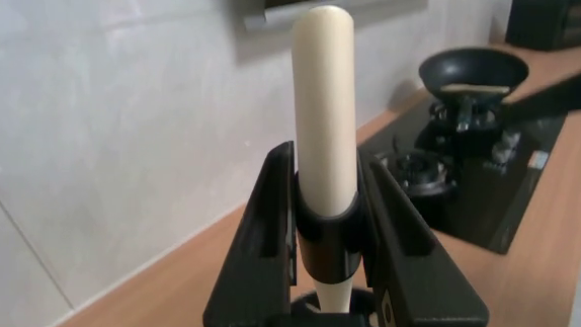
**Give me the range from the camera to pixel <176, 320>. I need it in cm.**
It's 48.8 centimetres away.

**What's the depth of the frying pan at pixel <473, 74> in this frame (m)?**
1.022 metres.

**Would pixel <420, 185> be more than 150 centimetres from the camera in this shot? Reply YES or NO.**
NO

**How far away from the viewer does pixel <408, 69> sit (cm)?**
It's 114.6 centimetres away.

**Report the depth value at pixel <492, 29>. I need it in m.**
1.665 metres from the camera.

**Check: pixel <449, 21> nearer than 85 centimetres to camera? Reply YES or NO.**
NO

